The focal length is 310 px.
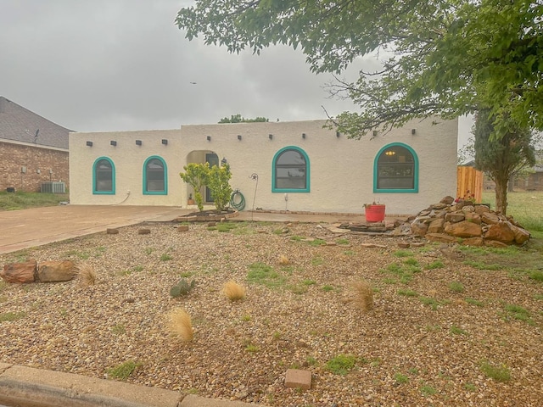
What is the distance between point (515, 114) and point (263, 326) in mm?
2747

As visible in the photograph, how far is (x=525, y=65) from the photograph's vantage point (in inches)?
82.4

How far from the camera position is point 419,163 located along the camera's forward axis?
35.7 feet

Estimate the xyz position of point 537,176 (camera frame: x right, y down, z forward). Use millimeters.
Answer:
(28555, -2869, 33656)

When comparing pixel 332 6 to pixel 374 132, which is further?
pixel 374 132

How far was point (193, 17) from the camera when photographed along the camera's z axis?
4.53m

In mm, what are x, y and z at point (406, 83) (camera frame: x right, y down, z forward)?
(2366, -2099, 5480)

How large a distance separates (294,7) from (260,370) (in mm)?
4108

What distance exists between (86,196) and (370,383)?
16404 mm

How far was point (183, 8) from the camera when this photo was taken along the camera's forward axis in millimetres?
4492

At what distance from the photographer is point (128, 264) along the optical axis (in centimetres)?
467

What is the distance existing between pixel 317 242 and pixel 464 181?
9592 millimetres

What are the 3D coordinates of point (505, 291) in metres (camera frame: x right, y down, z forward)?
(2.66, 1.00, 3.57)

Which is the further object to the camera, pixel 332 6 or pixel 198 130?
pixel 198 130

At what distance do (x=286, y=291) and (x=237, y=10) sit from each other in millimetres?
3806

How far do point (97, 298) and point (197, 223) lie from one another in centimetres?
544

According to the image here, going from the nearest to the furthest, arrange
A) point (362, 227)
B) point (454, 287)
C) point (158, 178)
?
point (454, 287)
point (362, 227)
point (158, 178)

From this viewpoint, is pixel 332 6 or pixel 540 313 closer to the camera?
pixel 540 313

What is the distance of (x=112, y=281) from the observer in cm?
399

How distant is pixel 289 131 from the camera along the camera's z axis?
12.0 metres

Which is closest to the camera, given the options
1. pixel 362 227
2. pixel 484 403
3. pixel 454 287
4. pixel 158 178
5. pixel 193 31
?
pixel 484 403

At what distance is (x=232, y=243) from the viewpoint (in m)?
6.09

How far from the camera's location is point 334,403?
1831 millimetres
